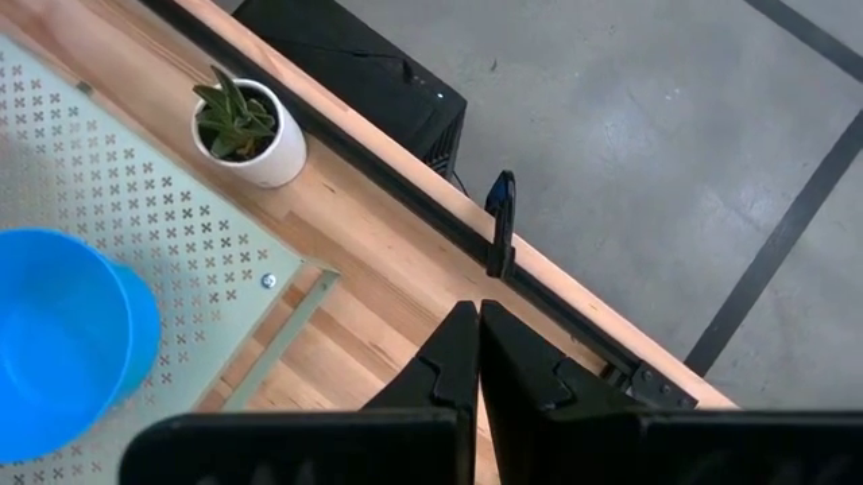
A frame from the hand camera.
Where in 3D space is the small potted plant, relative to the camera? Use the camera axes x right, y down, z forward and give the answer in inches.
(-6.2, -3.5, 13.9)

